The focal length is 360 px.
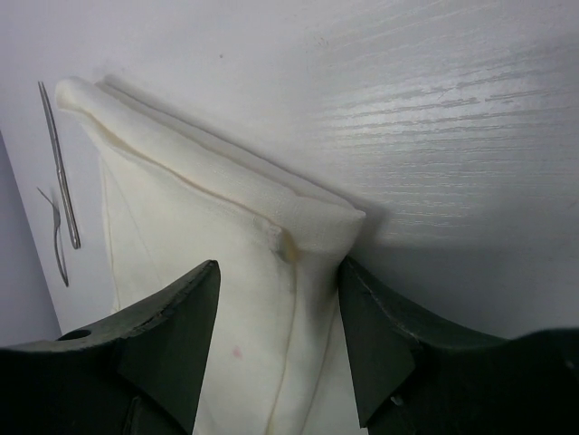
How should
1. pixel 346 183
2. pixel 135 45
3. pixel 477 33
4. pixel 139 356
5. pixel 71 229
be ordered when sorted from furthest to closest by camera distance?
pixel 71 229 > pixel 135 45 > pixel 346 183 > pixel 477 33 > pixel 139 356

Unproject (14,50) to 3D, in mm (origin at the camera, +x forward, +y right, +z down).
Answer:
(389, -305, -186)

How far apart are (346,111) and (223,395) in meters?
0.206

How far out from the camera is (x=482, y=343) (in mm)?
65

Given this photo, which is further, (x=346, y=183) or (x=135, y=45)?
(x=135, y=45)

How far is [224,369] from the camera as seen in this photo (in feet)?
0.759

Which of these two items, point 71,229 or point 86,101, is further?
point 71,229

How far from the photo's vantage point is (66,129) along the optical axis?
339 mm

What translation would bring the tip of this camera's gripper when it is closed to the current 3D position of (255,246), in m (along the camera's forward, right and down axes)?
(0.028, -0.012, -0.006)

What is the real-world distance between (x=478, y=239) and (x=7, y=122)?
0.617m

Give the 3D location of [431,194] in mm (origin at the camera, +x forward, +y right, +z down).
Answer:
(116, 46, -8)

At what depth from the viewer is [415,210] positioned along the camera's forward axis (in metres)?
0.121

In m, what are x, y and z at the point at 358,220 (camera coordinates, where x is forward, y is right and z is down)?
(0.135, 0.025, 0.000)

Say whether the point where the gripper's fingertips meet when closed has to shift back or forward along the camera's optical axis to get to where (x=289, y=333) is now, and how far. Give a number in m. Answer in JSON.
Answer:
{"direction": "forward", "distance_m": 0.030}

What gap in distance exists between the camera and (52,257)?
52.7 cm

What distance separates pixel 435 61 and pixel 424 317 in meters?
0.074

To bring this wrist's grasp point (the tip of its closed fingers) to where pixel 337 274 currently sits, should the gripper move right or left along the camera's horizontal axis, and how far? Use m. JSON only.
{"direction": "right", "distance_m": 0.025}

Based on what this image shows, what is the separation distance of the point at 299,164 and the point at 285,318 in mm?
77

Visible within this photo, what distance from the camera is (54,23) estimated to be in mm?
293

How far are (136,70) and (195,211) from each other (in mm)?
101

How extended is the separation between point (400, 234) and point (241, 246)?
87 millimetres

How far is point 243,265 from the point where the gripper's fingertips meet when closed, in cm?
4.4

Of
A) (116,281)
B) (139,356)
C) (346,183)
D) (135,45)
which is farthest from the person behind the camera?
(116,281)

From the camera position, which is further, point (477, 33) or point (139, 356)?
point (477, 33)

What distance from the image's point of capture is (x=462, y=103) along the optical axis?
10.3cm

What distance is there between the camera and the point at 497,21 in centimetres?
9.3

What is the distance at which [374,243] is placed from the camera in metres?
0.136
